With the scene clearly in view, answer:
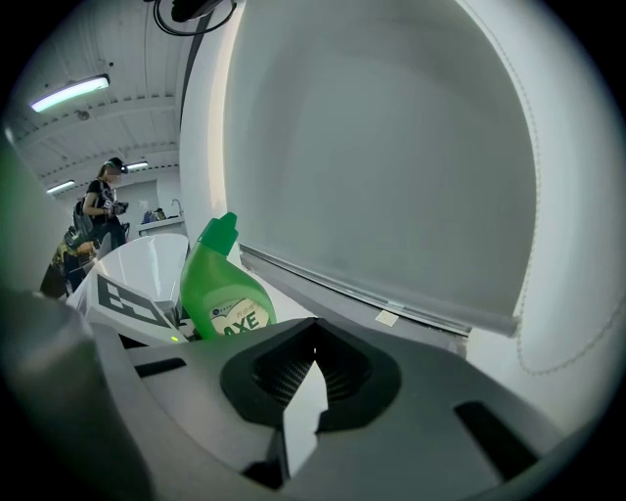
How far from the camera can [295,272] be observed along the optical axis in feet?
1.858

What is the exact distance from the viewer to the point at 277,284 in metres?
0.535

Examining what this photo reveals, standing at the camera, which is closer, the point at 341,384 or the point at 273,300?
the point at 341,384

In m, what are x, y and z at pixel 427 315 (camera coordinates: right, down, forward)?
(0.253, 0.145, 0.262)

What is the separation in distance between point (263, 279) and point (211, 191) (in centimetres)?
43.8

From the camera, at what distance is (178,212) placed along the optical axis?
138.0 cm

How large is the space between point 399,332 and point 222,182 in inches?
30.56

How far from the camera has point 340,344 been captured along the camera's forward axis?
0.076m

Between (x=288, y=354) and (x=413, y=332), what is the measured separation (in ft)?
0.986

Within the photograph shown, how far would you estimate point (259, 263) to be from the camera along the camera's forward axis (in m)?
0.677

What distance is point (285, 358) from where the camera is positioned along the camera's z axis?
7.1 centimetres

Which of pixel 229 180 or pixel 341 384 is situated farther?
pixel 229 180

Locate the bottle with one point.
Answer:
[224,289]

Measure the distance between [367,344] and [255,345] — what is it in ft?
0.192

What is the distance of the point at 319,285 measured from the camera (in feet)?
1.534

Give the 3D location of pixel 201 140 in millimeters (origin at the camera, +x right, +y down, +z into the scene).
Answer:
(-466, -454, 438)

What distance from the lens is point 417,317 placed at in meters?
0.273
